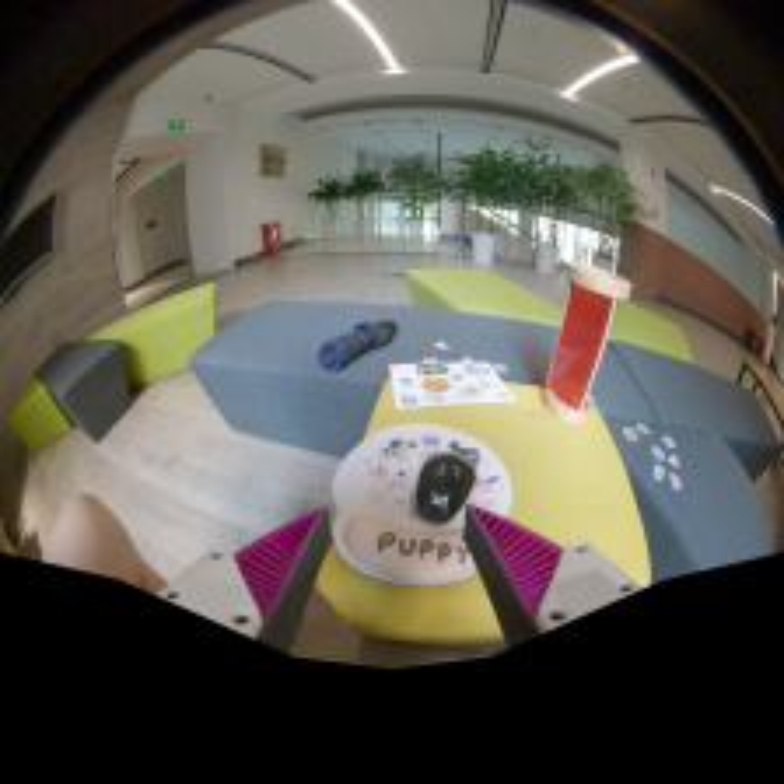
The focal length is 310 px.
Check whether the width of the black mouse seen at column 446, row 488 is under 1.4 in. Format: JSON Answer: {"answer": false}
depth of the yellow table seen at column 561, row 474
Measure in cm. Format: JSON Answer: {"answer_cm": 37.4}
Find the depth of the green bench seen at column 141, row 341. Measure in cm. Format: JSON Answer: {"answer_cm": 116.3}
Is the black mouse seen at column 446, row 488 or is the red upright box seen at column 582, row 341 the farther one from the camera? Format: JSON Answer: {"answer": "red upright box"}
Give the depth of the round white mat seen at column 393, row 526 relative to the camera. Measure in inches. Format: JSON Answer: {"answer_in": 12.1}
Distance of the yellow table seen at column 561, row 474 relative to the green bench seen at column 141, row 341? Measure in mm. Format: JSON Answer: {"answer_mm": 1773}
